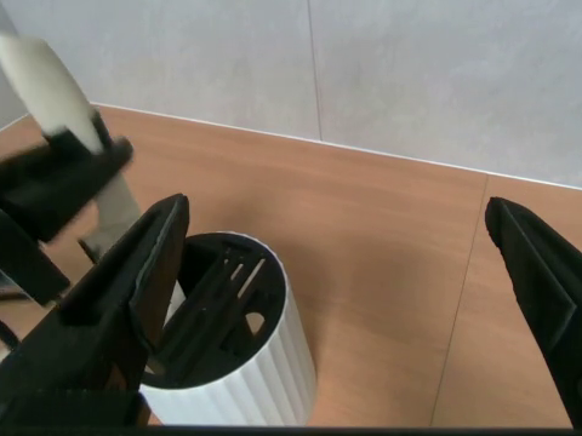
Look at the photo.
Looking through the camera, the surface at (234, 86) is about 30.5 inches away.
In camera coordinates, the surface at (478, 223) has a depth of 23.3 inches.
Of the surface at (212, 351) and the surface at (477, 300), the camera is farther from the surface at (477, 300).
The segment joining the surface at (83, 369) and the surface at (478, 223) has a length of 24.2 inches.
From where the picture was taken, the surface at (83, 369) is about 2.8 inches away.
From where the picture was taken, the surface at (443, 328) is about 19.1 inches away.
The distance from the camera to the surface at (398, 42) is 22.6 inches.
